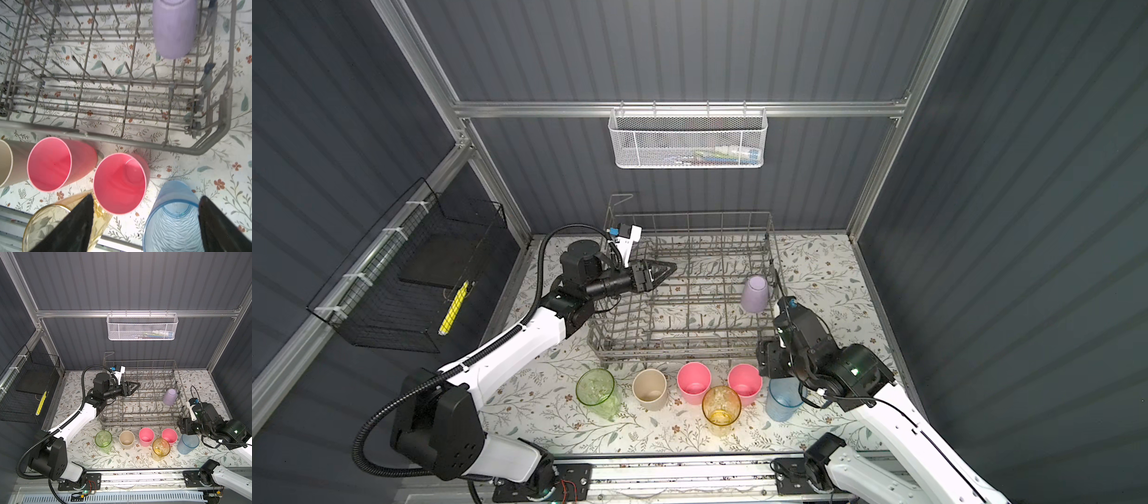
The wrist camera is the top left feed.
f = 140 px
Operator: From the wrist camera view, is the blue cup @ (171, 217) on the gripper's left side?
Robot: nope
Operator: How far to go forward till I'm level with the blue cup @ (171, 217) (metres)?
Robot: 0.106 m
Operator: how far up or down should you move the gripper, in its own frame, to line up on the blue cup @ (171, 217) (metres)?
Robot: down 0.186 m
